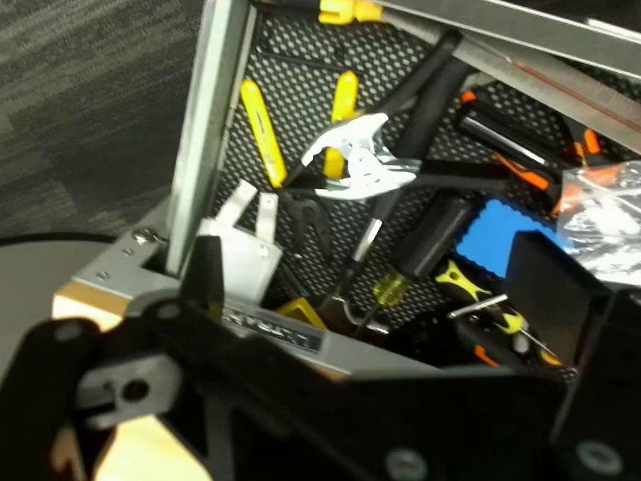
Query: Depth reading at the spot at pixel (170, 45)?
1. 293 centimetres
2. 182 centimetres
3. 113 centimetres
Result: 3. 113 centimetres
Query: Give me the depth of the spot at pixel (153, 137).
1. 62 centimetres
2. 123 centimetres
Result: 2. 123 centimetres
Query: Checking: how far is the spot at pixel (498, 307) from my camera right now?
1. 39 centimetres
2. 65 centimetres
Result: 1. 39 centimetres
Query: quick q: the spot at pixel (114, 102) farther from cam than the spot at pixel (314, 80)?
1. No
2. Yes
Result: 2. Yes
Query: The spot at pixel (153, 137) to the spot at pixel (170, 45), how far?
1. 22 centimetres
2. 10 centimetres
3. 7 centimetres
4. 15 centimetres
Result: 1. 22 centimetres
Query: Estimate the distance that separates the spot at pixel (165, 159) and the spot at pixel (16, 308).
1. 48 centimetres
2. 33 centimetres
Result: 1. 48 centimetres
